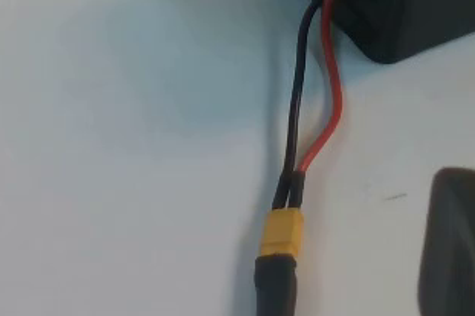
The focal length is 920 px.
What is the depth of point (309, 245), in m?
0.256
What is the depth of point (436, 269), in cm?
11.2
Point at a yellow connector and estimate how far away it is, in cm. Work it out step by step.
Pixel: (281, 238)
Edge pixels: (264, 231), (302, 233)
Span in pixels = sqrt((302 - 264)**2 + (233 - 231)**2) = 38 px
True span ~ 1.0 cm
Distance from the camera = focal length * true span / span in pixels = 920 * 1.0 / 38 = 24.2 cm
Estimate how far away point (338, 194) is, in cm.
26.8
